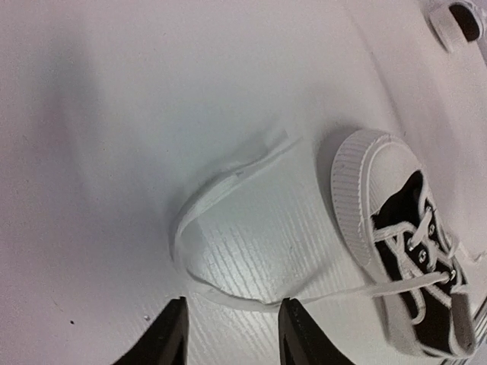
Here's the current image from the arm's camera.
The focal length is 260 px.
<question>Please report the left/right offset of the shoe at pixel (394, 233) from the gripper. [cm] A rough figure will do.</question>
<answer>Right: 11 cm.</answer>
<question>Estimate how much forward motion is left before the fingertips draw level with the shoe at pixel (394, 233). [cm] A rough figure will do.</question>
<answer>6 cm.</answer>
